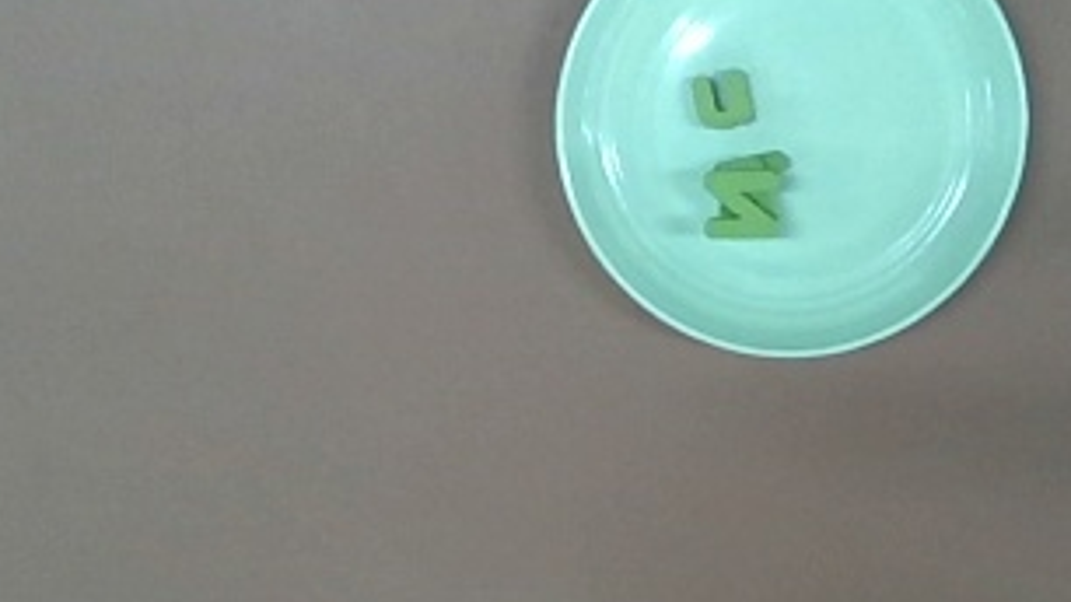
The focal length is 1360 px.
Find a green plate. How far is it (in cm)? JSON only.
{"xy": [873, 47], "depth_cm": 59.1}
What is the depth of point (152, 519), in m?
0.644
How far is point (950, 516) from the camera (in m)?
0.629
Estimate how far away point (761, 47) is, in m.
0.594
